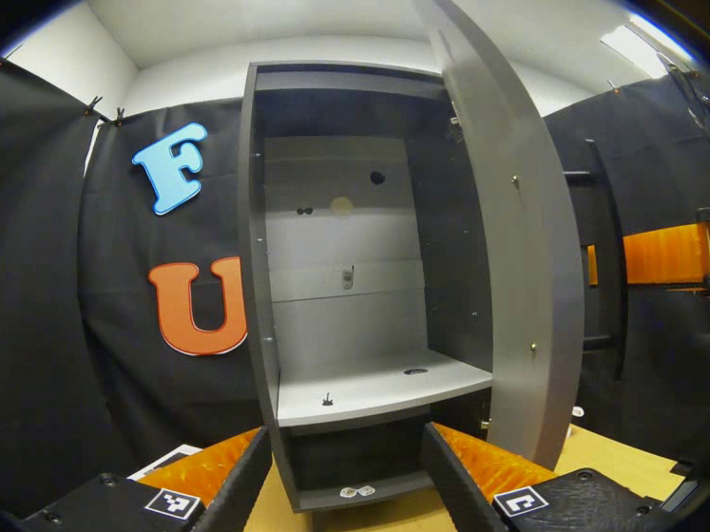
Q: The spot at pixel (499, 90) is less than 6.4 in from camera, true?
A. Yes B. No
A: B
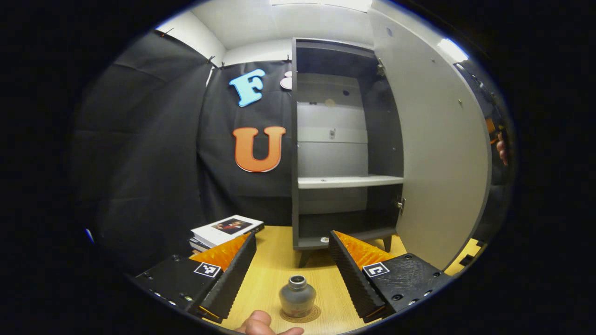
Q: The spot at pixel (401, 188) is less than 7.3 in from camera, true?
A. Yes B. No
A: B
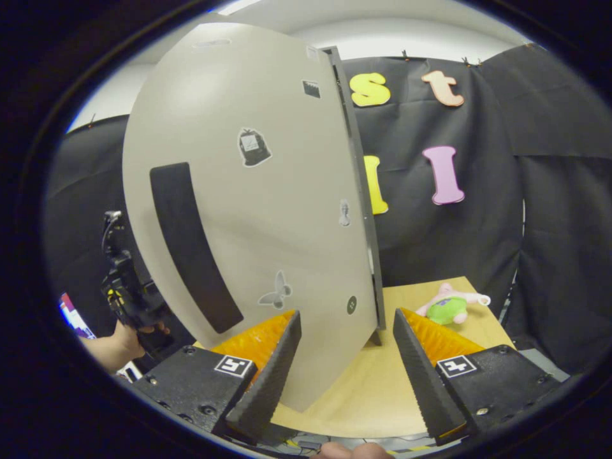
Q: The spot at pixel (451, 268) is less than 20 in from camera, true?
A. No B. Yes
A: A
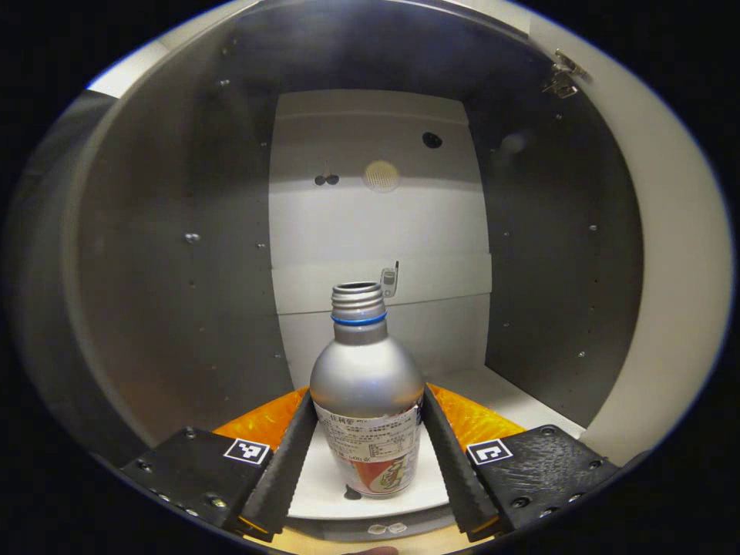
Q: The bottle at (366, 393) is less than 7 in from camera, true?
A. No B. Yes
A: B
